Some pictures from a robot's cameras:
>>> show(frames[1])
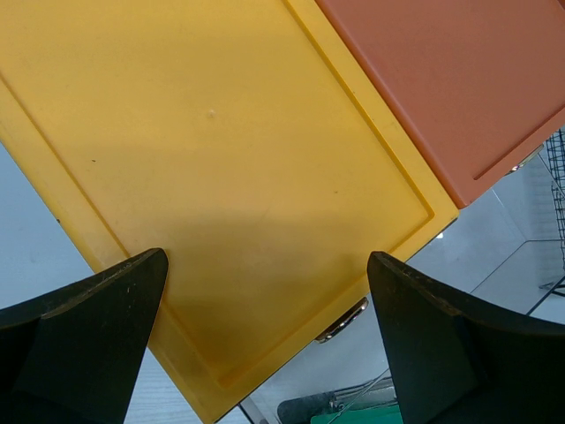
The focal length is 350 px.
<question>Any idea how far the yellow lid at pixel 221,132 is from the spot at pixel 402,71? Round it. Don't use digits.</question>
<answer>eleven centimetres</answer>
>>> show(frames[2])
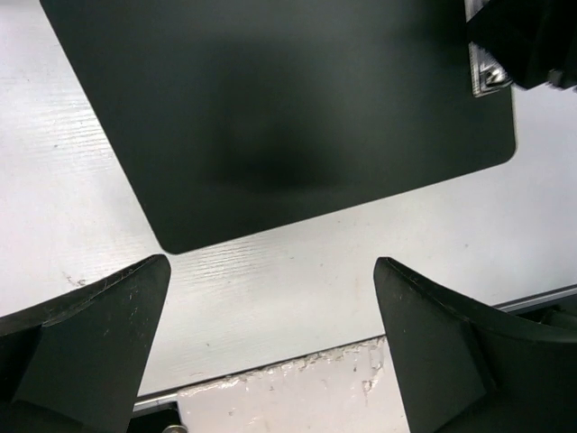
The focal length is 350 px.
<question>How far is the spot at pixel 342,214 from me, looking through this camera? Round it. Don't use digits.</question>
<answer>thirty-nine centimetres</answer>
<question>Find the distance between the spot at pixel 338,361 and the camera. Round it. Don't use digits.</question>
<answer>forty-three centimetres</answer>
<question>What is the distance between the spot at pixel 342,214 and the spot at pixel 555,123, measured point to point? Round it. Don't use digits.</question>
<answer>thirty centimetres</answer>
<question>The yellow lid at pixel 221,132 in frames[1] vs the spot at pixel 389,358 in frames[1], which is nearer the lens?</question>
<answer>the spot at pixel 389,358 in frames[1]</answer>
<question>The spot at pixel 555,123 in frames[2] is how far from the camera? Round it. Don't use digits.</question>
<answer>forty-four centimetres</answer>
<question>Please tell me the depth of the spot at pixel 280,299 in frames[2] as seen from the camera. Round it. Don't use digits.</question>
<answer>forty centimetres</answer>
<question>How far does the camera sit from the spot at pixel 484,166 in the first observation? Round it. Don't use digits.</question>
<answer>nineteen centimetres</answer>
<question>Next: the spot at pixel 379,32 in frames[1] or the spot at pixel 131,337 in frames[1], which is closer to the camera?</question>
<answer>the spot at pixel 131,337 in frames[1]</answer>
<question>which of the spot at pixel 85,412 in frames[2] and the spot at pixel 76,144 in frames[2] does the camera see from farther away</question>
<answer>the spot at pixel 76,144 in frames[2]</answer>
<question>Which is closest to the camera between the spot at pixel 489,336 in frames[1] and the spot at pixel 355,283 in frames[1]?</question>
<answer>the spot at pixel 489,336 in frames[1]</answer>
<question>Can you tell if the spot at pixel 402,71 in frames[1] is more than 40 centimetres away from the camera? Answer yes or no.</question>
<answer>no</answer>
